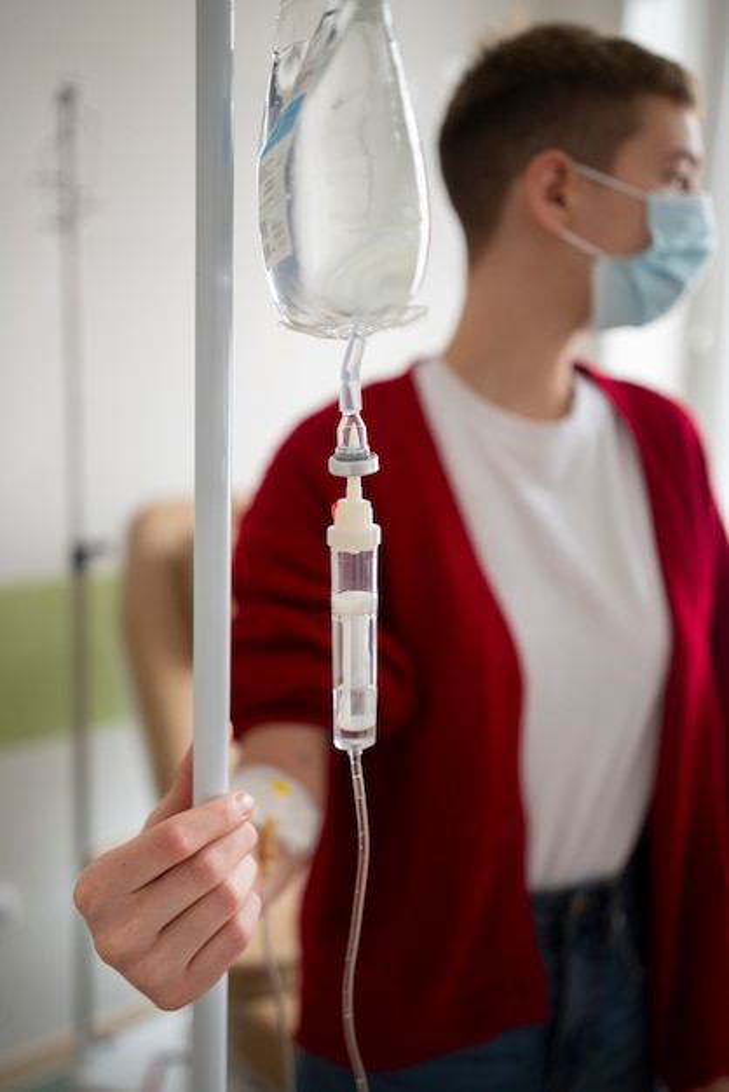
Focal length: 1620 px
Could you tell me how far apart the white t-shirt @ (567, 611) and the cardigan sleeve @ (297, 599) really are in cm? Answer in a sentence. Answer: Measured in 3D, the distance from the white t-shirt @ (567, 611) to the cardigan sleeve @ (297, 599) is 27 centimetres.
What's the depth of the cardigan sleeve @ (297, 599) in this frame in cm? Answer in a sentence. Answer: The picture puts the cardigan sleeve @ (297, 599) at a depth of 144 centimetres.
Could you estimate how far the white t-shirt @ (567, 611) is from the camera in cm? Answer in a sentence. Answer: The distance between the lens and the white t-shirt @ (567, 611) is 154 centimetres.
